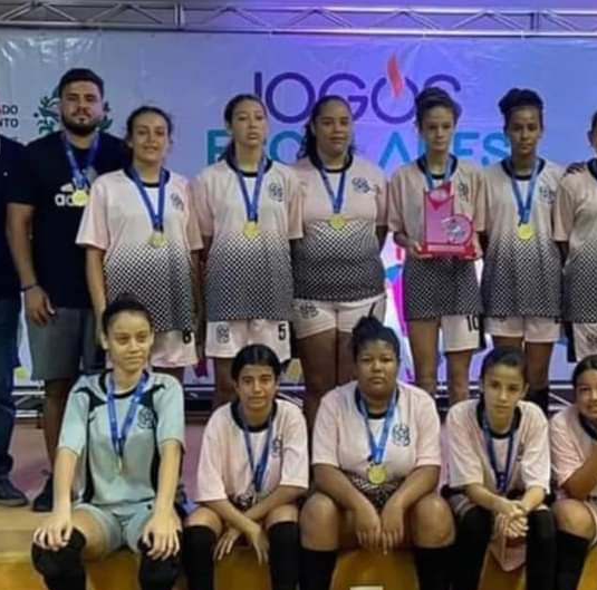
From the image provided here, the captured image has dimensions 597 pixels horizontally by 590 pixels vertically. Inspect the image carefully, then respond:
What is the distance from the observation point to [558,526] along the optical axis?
2.87m

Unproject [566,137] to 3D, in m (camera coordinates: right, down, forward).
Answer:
(1.33, -0.78, 5.07)

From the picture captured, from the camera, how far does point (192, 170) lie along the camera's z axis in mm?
5171

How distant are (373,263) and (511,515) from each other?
0.96 m

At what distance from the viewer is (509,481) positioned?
9.59 feet

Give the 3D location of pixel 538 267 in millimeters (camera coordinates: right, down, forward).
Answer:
(782, -90, 3350)

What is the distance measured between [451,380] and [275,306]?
65cm

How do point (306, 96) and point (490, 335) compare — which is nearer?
point (490, 335)

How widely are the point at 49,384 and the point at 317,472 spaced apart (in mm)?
990

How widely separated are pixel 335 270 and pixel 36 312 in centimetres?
94

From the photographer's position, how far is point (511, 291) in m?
3.37

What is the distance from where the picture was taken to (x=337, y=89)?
507 cm

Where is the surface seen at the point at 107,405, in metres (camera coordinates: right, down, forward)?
(-0.52, 0.30, 2.98)

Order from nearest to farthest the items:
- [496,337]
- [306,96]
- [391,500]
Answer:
[391,500] → [496,337] → [306,96]

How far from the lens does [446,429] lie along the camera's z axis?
2.99 m

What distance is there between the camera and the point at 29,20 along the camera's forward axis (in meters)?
5.20

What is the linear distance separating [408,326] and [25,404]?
2461 mm

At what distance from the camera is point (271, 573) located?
2.90 meters

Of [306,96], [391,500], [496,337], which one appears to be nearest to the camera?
[391,500]

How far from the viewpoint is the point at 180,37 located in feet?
16.6

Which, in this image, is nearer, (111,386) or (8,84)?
(111,386)

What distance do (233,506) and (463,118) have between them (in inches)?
107

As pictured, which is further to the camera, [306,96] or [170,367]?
[306,96]
